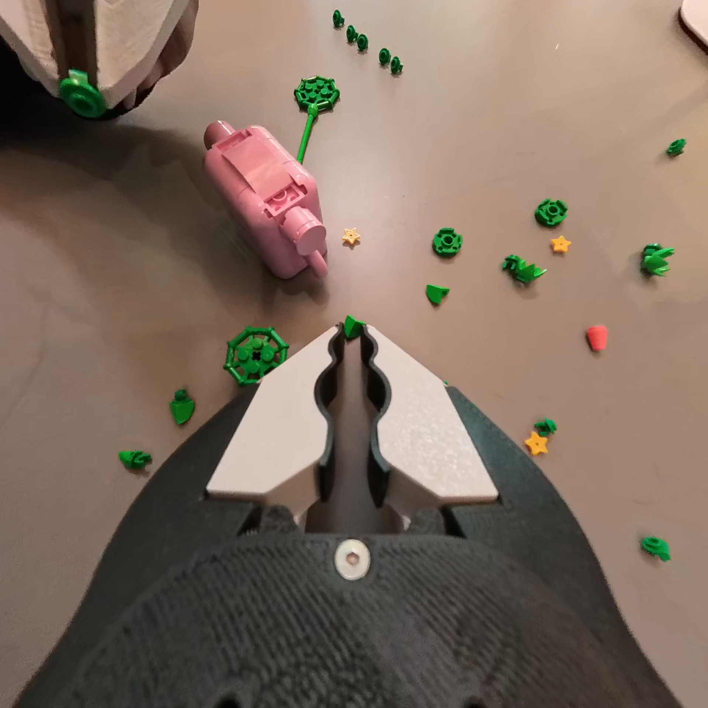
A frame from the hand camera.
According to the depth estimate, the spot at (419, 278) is 16.3 cm from the camera.
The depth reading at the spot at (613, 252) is 16.5 cm.
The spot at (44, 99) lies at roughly 20.4 cm from the camera.
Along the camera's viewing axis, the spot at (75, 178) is 18.5 cm out.
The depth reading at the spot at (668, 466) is 13.5 cm.
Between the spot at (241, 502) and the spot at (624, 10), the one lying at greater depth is the spot at (624, 10).
